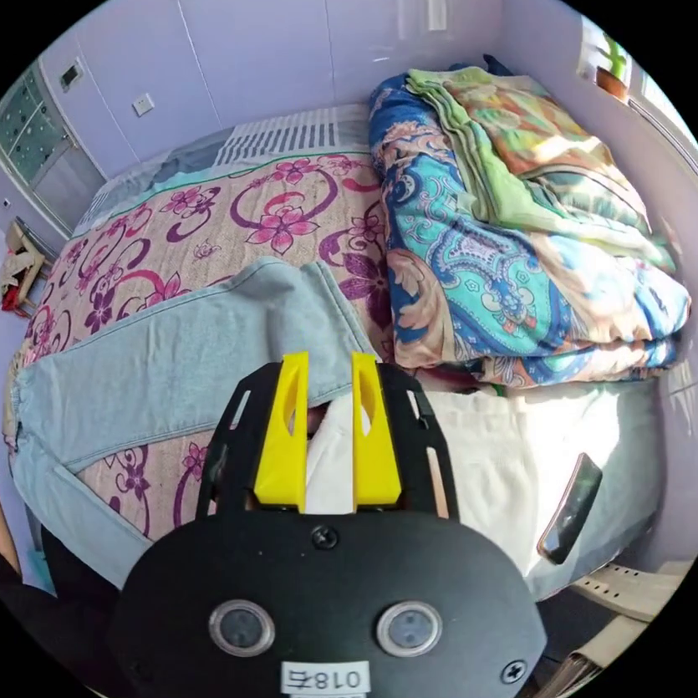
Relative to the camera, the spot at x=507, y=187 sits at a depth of 24 centimeters.
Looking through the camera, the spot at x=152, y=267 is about 38 centimeters away.
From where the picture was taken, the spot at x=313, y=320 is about 32 centimeters away.
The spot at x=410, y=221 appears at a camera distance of 29 centimeters.
